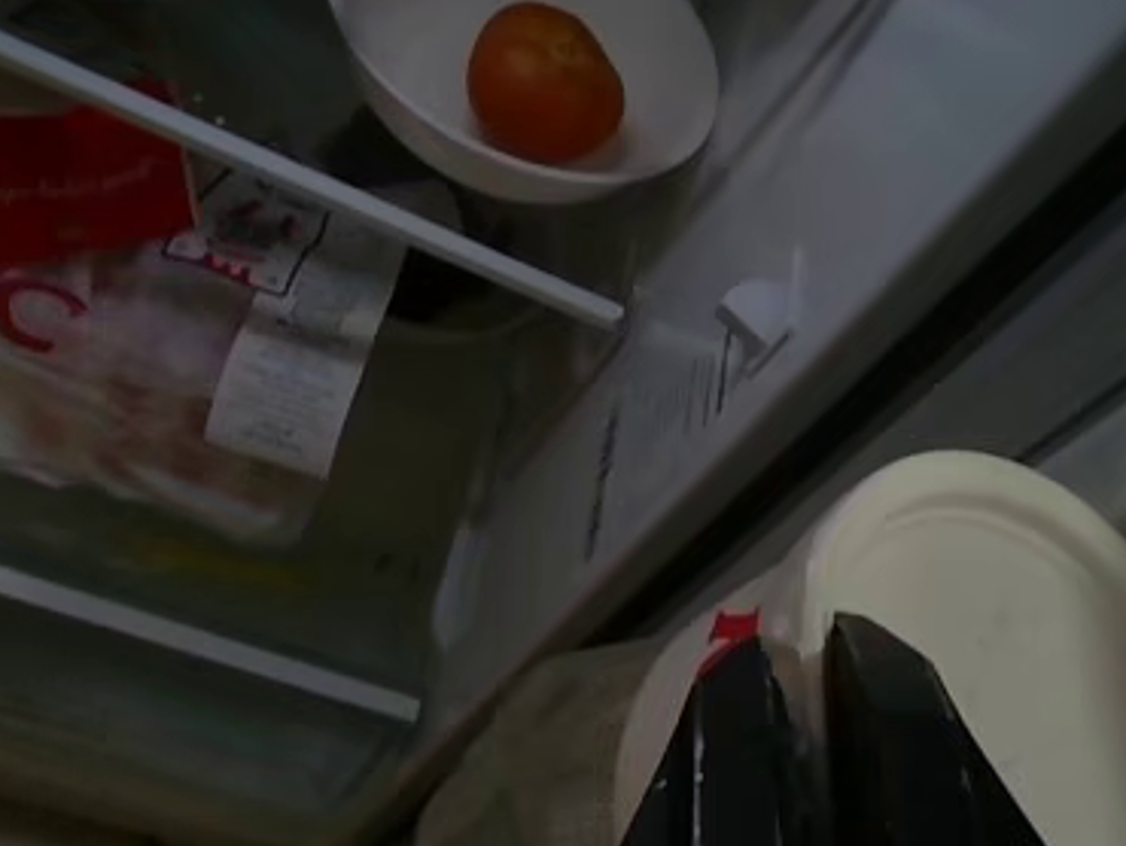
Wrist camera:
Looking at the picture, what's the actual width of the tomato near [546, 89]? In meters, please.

0.057 meters

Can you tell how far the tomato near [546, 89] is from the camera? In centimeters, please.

48.7 centimeters

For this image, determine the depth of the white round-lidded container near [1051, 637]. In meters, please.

0.146 meters

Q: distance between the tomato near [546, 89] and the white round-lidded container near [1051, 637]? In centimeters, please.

38.8 centimeters

